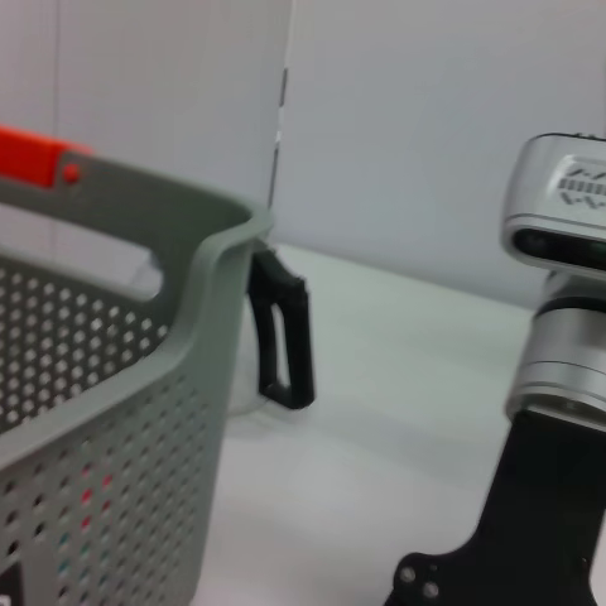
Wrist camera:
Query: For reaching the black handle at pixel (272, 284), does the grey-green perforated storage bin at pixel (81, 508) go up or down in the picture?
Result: up
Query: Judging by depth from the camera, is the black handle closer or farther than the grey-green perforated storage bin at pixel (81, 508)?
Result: farther
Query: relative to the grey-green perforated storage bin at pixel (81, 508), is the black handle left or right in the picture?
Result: right
